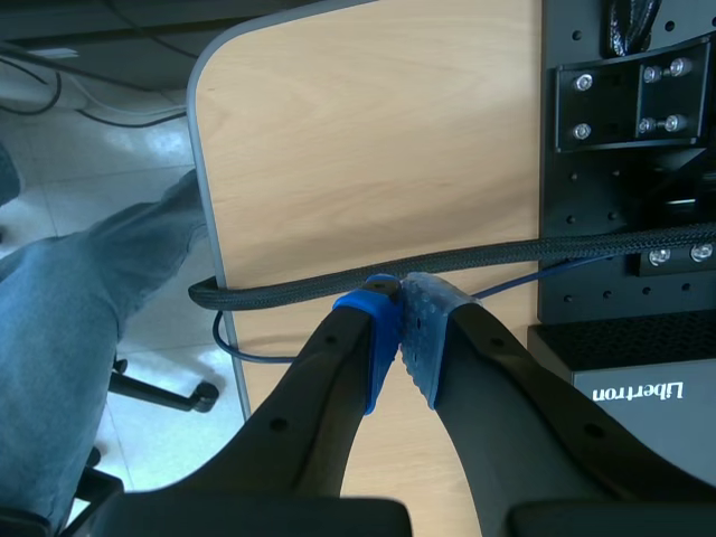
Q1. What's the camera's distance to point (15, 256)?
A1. 0.605 meters

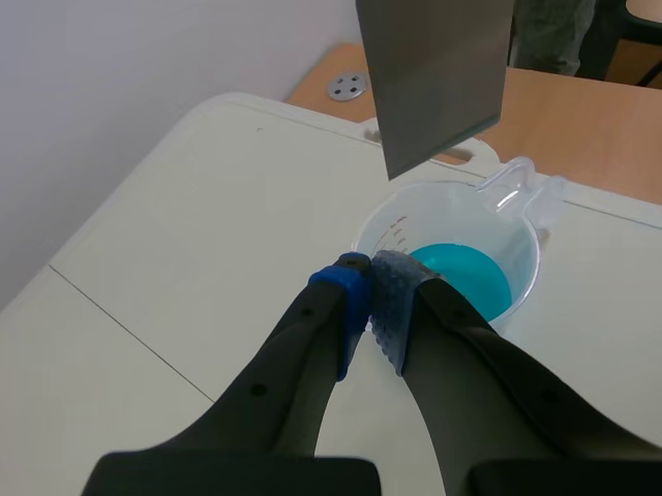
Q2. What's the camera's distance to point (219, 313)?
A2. 0.325 meters

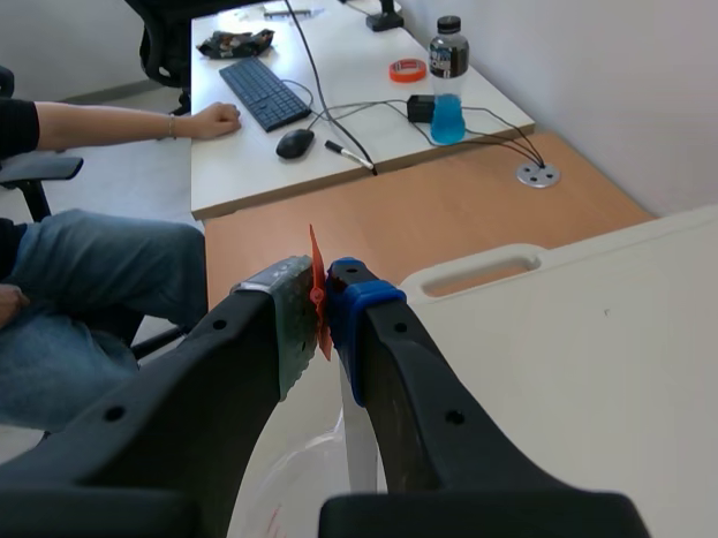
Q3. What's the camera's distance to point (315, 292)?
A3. 0.125 meters

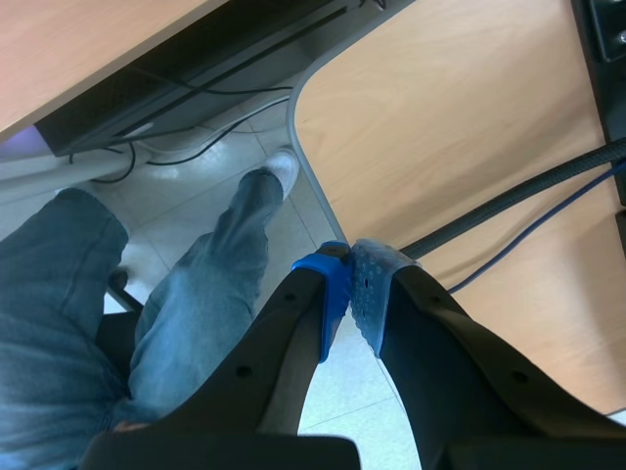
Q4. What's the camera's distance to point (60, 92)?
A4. 0.349 meters

